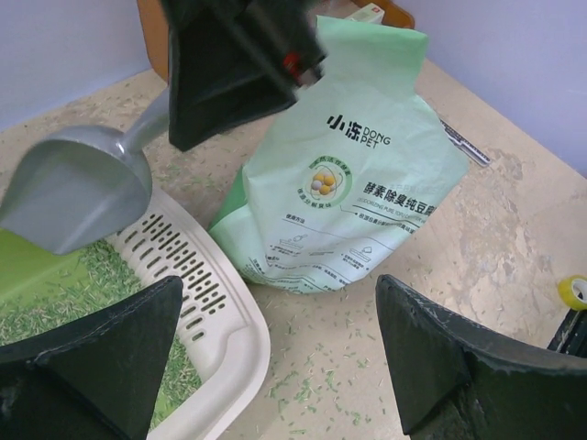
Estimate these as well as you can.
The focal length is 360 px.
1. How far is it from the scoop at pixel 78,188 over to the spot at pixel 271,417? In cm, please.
29.0
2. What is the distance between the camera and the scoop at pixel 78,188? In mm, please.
260
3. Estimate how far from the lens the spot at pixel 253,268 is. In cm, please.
36.4
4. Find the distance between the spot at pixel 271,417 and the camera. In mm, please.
375
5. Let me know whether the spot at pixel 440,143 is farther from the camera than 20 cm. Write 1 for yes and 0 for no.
1
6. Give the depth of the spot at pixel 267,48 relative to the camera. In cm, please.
15.4
